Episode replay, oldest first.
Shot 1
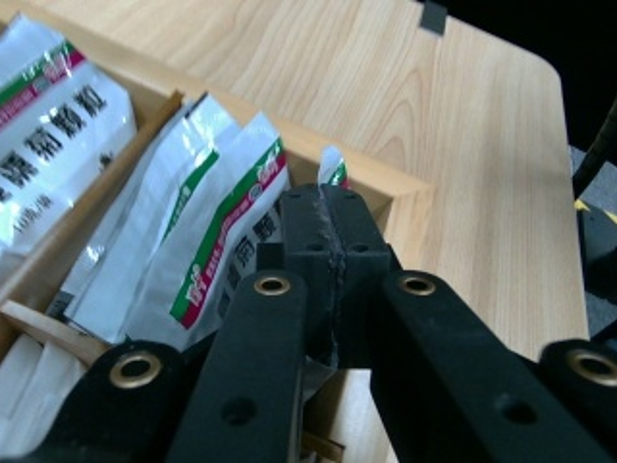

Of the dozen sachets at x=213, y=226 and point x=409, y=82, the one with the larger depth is point x=409, y=82.
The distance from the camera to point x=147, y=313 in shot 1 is 3.2 inches.
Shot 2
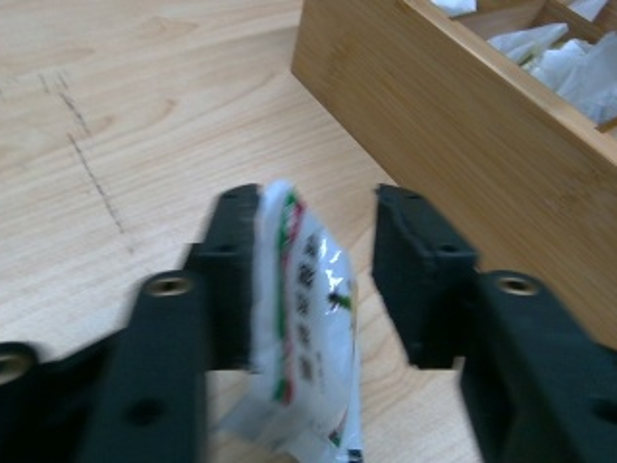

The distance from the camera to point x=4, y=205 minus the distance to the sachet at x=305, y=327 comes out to 2.6 inches.
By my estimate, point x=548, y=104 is 5.7 inches from the camera.
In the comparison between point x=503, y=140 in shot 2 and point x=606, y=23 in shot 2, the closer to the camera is point x=503, y=140 in shot 2.
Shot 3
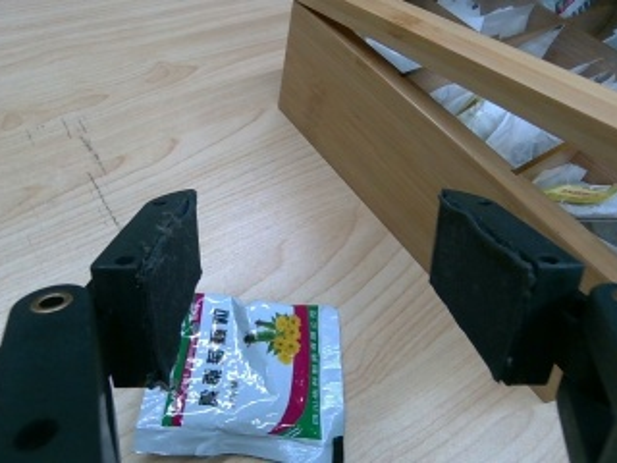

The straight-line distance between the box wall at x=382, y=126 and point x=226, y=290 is 4.4 inches.
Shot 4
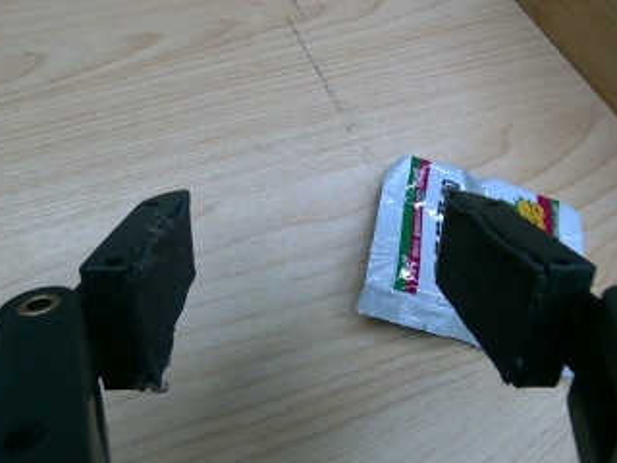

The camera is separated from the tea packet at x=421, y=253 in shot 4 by 5.6 inches.
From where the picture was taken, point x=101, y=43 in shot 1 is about 4.7 inches away.
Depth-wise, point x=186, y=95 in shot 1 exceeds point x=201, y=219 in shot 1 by 0.9 inches.
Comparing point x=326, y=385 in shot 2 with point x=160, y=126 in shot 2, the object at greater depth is point x=160, y=126 in shot 2.
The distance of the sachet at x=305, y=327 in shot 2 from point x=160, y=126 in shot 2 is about 5.9 inches.
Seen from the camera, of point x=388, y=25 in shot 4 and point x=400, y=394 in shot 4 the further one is point x=388, y=25 in shot 4.
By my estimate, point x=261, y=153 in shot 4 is 6.5 inches from the camera.
